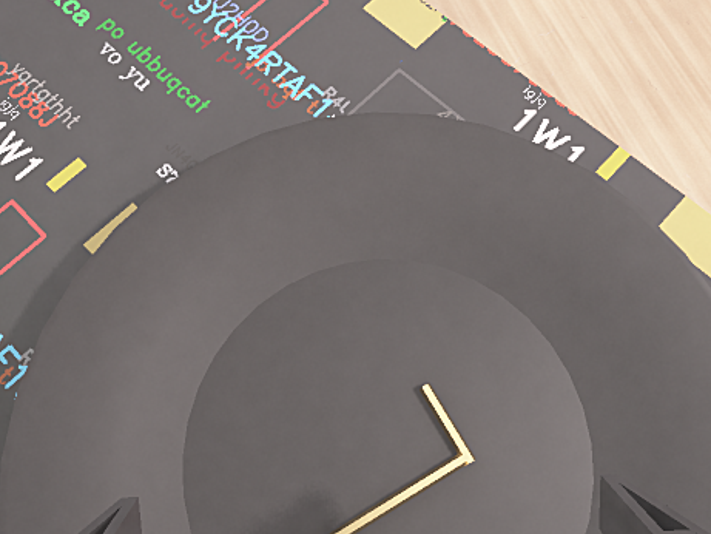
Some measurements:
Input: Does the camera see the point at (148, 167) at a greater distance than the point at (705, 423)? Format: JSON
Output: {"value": true}
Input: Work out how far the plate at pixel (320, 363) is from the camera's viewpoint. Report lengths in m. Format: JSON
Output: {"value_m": 0.248}
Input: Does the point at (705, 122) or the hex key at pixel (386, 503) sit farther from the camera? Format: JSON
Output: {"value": "point at (705, 122)"}
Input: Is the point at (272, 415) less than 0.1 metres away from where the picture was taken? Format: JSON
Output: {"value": false}
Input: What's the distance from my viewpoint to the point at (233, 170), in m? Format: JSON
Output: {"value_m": 0.255}
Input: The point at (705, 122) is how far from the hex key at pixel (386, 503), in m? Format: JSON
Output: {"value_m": 0.207}
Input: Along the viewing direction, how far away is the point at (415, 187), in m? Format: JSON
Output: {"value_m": 0.260}
